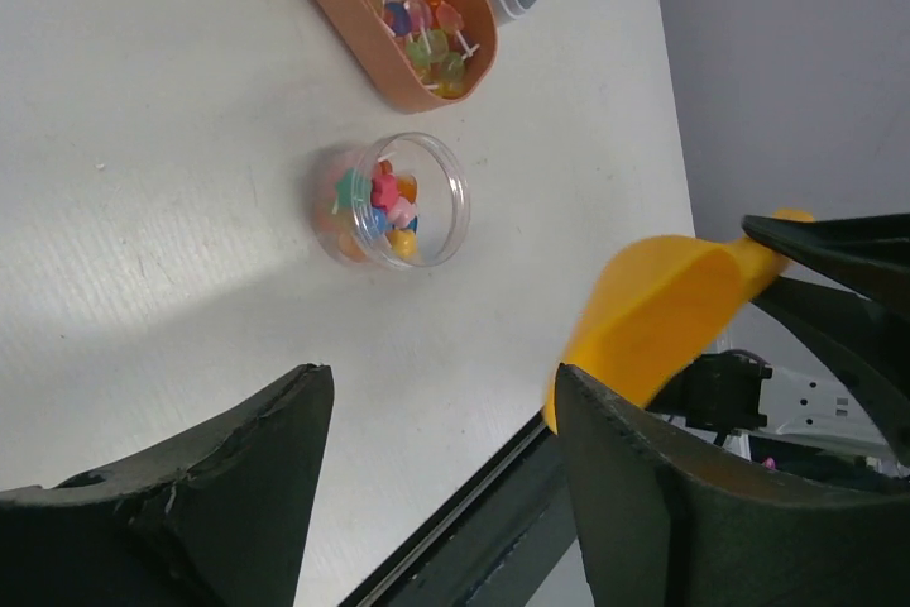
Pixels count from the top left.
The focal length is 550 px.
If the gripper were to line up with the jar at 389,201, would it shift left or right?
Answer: left
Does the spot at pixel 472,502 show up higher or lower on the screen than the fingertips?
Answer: lower
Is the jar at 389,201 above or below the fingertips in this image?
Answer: above
